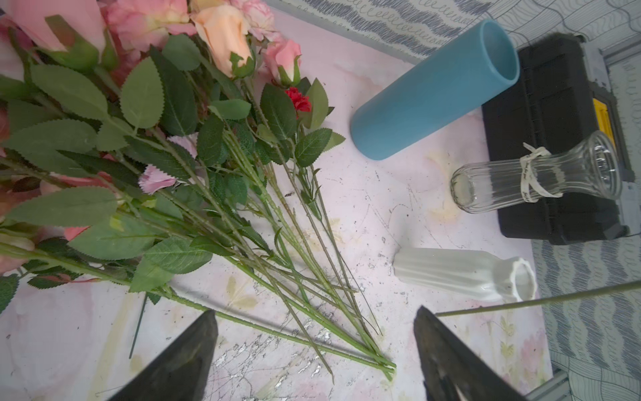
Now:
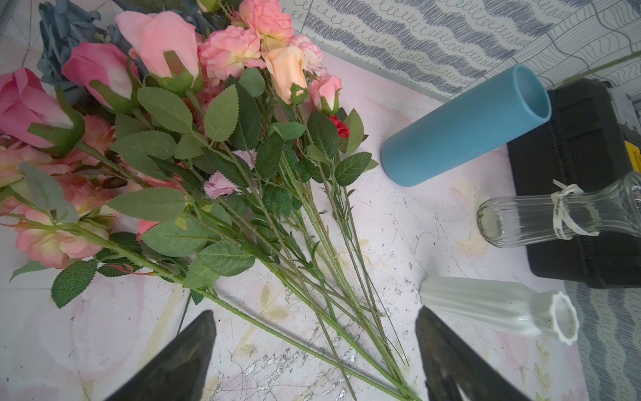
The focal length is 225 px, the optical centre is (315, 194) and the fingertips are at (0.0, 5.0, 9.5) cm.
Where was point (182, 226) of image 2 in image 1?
[118, 228]
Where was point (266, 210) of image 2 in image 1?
[216, 201]
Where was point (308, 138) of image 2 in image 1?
[261, 115]
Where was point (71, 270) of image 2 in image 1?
out of view
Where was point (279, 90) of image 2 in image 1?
[217, 61]
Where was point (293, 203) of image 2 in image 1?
[253, 188]
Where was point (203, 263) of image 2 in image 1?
[152, 263]
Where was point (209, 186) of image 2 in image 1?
[144, 180]
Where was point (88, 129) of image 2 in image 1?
out of view
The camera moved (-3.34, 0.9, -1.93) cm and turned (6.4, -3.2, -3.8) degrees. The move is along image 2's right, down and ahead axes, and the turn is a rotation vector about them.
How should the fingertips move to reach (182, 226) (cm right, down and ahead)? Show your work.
Same point in image 1: (118, 228)
Lens distortion: small
Without the rotation = (118, 228) rotated by (-6.4, 3.2, 3.8) degrees = (133, 240)
Shift in x = 133 - 182 = -49 px
Pixels from centre = 133 - 315 = -182 px
Depth = (focal length * move right - pixels from centre * move ahead) / shift = (225 * (-3.34) - (-182) * (-1.93)) / (-49) = (-751.5 - 351.26) / (-49) = -1102.76 / (-49) = 22.5 cm
Right of the camera ~ -13.4 cm
Down from the camera ~ 3.0 cm
From the fingertips = (right, down, depth) - fingertips = (-13.4, 3.0, 22.5) - (0.0, 5.0, 9.5) = (-13.4, -2.0, 13.0) cm
Between the fingers? no
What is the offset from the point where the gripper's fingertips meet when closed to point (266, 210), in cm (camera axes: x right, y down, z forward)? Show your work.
Same point in image 1: (216, 201)
Lens distortion: small
Without the rotation = (216, 201) rotated by (-6.4, 3.2, 3.8) degrees = (229, 220)
Shift in x = 229 - 266 = -37 px
Pixels from centre = 229 - 315 = -86 px
Depth = (focal length * move right - pixels from centre * move ahead) / shift = (225 * (-3.34) - (-86) * (-1.93)) / (-37) = (-751.5 - 165.98) / (-37) = -917.48 / (-37) = 24.8 cm
Right of the camera ~ -5.5 cm
Down from the camera ~ 1.6 cm
From the fingertips = (right, down, depth) - fingertips = (-5.5, 1.6, 24.8) - (0.0, 5.0, 9.5) = (-5.5, -3.4, 15.3) cm
Between the fingers? no
